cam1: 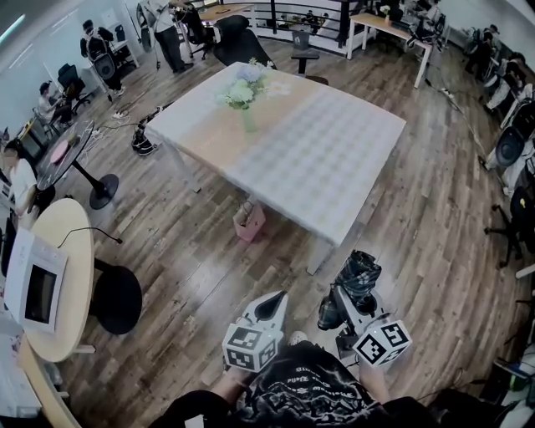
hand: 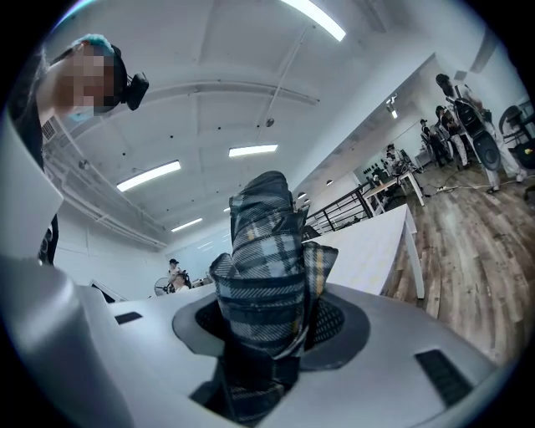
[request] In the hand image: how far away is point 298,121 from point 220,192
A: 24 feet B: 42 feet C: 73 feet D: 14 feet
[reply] D
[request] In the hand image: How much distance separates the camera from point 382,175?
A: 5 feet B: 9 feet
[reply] B
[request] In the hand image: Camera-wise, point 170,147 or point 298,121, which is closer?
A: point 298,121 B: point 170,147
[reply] B
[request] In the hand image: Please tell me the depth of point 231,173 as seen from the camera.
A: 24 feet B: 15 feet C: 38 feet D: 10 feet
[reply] B
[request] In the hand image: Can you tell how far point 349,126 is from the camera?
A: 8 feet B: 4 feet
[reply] A
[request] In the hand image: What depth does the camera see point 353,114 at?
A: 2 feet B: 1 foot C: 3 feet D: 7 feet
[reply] D
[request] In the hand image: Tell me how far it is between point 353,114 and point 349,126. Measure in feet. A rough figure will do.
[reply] 1 foot.
